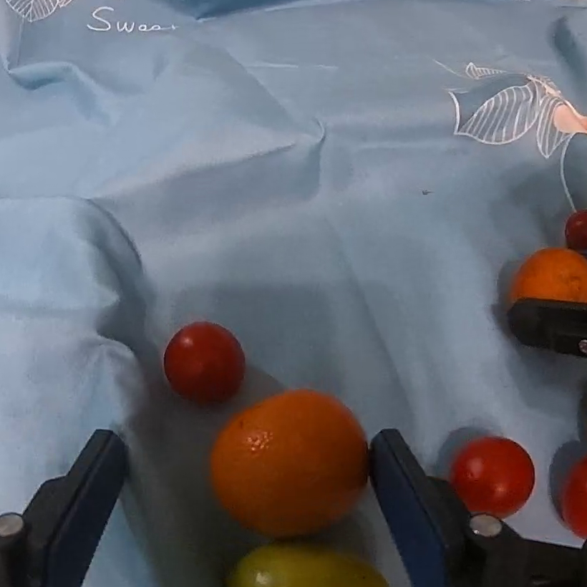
Does the width of the red tomato seen at (204, 361) exceed 1.4cm? yes
Okay, so there's the orange seen at (288, 461). Is the blue flowered cloth seen at (250, 144) farther from the camera than that, or closer? farther
Judging by the image, which way, down or up, should the blue flowered cloth seen at (250, 144) go to reach the red tomato seen at (204, 361)? down
Compared to the orange seen at (288, 461), is the blue flowered cloth seen at (250, 144) down or up on screen? up
